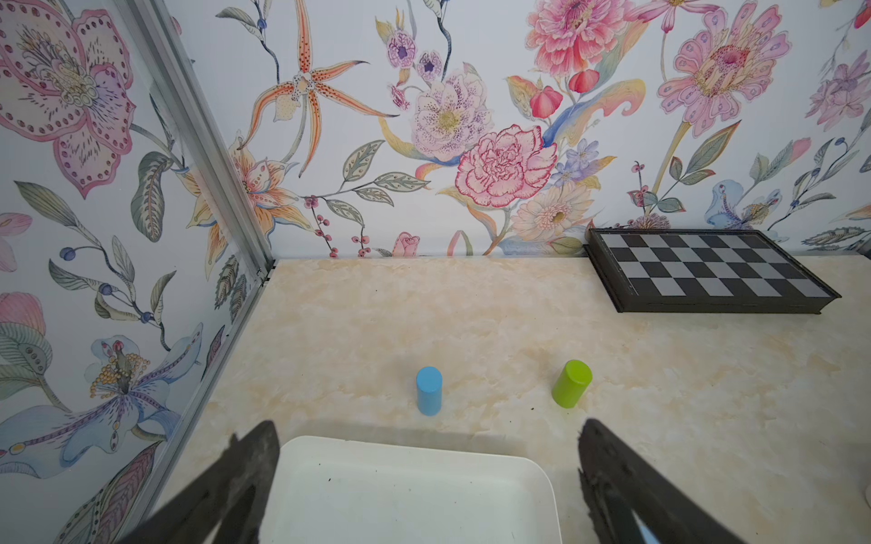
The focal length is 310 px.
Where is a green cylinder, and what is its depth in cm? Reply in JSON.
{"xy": [576, 376], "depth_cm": 34.3}
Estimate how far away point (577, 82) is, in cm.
41.8
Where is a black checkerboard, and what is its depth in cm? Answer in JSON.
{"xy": [663, 270], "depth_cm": 49.3}
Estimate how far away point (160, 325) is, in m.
0.389
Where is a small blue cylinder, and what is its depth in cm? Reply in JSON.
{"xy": [428, 376], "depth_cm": 34.4}
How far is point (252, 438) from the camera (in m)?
0.084
